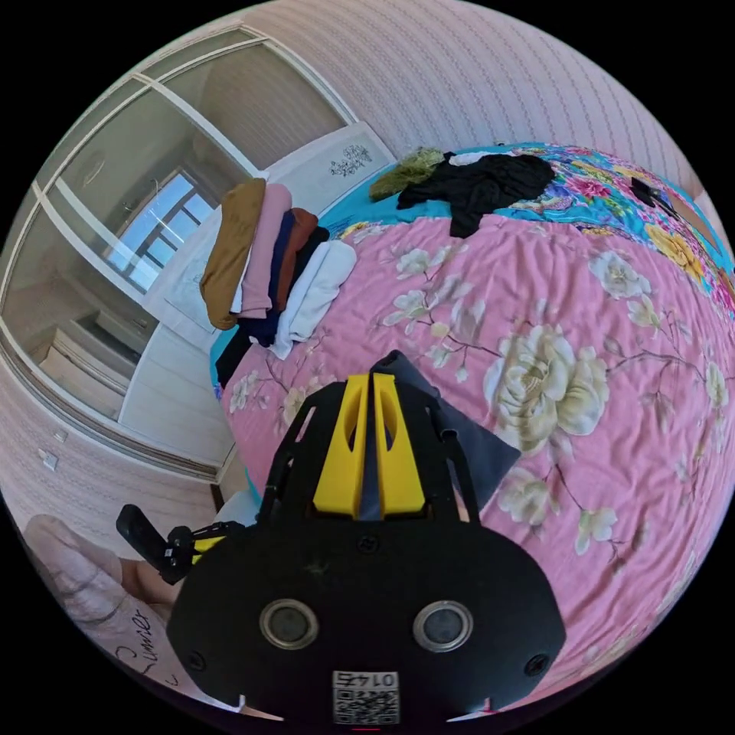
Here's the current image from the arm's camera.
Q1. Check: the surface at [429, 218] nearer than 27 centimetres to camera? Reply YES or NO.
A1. NO

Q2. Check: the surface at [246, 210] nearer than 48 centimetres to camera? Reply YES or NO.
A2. YES

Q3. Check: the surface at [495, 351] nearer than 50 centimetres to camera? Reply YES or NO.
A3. YES

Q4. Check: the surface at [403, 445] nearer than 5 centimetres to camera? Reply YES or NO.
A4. NO

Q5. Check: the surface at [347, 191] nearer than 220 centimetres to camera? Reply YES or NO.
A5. YES

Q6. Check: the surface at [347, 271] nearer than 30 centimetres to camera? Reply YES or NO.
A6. NO

